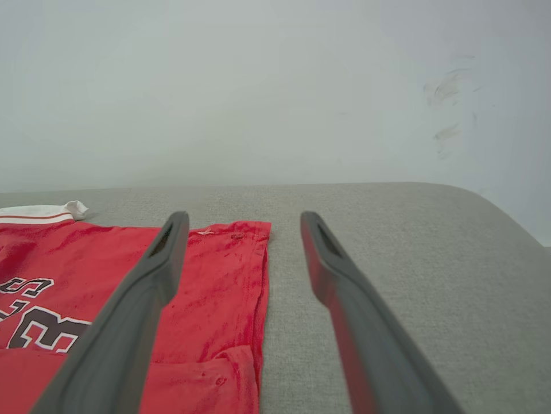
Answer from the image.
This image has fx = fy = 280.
the spot at 231,361 distance from viewpoint	21.2 cm
greater camera distance (the spot at 295,204, the spot at 514,107)	the spot at 514,107
the spot at 277,117 distance from the spot at 514,107	46.6 cm
closest to lens, the spot at 277,117 or the spot at 484,223	the spot at 484,223
